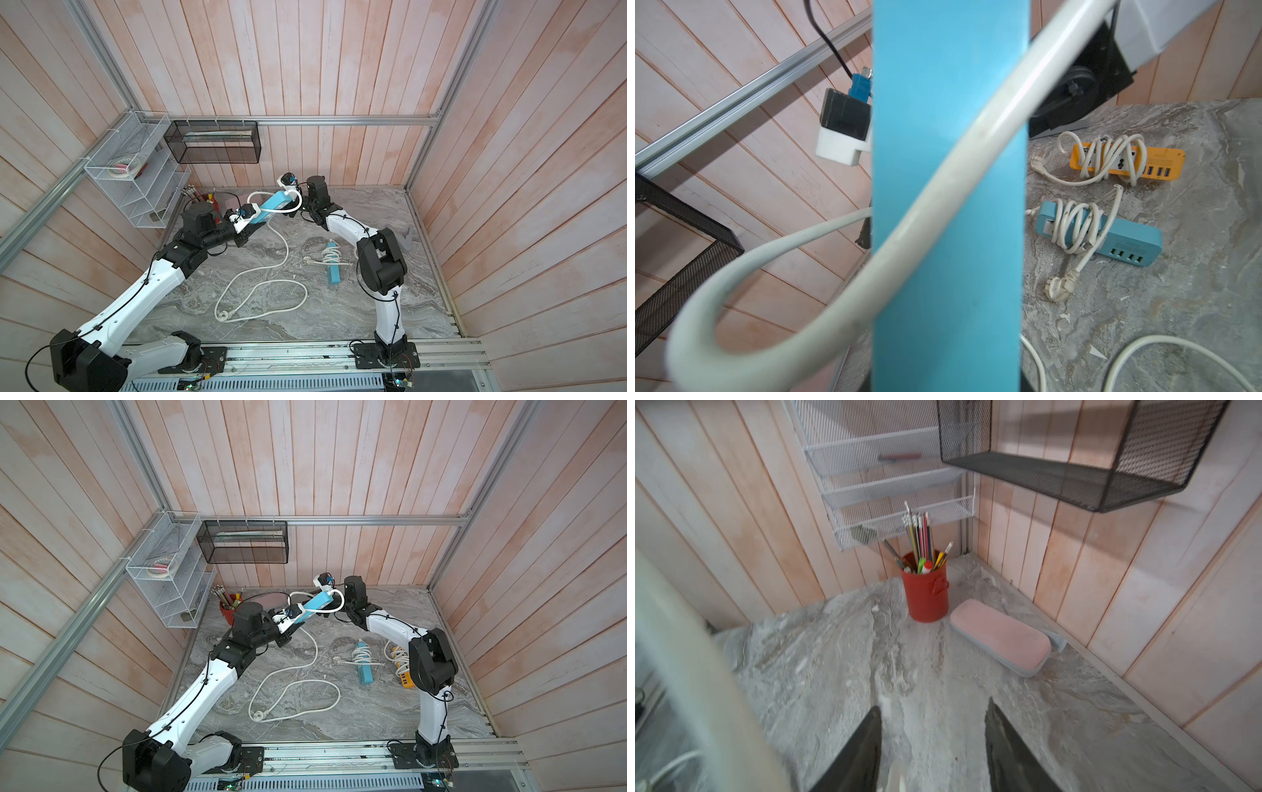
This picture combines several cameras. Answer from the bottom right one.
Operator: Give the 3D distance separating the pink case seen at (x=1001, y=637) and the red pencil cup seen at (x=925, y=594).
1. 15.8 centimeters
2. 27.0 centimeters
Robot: 1
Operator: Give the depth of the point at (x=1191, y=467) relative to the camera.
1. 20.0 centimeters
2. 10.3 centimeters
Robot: 1
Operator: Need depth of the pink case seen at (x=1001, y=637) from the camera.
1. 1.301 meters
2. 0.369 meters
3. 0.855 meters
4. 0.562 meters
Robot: 2
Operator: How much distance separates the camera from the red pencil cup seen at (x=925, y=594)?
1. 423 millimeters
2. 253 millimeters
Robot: 1
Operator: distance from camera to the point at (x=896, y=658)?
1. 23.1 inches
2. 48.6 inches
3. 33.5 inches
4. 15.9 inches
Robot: 4
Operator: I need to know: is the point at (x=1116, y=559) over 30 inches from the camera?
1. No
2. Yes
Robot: 1
